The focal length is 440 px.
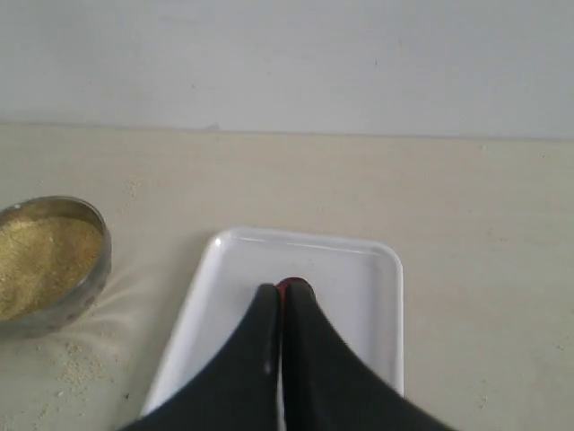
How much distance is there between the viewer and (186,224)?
49.9cm

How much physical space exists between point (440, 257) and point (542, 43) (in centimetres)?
23.8

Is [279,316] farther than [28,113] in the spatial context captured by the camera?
No

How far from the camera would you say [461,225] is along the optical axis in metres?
0.470

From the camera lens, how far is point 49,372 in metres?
0.387

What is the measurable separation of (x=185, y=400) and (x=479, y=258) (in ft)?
1.404

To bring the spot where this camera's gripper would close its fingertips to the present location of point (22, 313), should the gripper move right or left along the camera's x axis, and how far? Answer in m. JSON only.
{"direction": "left", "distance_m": 0.218}

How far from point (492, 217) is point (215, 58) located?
14.13 inches

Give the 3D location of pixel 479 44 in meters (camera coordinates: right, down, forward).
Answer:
(0.201, -0.157, 0.462)

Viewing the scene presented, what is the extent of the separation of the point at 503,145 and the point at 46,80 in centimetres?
59.1

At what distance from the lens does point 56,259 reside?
42.8cm

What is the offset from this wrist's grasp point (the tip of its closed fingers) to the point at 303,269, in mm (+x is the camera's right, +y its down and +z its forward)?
(19, 42, 323)

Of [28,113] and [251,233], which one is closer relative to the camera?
[251,233]

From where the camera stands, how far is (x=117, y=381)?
378 mm

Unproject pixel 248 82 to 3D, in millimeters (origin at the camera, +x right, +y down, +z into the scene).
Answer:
(-44, -139, 540)

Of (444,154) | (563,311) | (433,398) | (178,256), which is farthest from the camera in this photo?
(444,154)

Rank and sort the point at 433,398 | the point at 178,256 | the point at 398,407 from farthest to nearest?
the point at 178,256 > the point at 433,398 > the point at 398,407

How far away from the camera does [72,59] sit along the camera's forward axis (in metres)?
0.555

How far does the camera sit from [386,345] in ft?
1.255

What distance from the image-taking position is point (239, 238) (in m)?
0.475

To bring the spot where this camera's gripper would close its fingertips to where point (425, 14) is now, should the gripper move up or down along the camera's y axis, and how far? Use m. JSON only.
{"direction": "up", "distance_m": 0.212}

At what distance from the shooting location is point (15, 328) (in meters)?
0.356

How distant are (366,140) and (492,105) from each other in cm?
15.2

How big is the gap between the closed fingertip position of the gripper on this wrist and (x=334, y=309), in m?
0.303

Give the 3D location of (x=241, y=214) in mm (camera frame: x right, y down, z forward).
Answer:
(-49, 20, 505)

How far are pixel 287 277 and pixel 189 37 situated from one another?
0.961ft

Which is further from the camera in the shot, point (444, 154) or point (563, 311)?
point (444, 154)
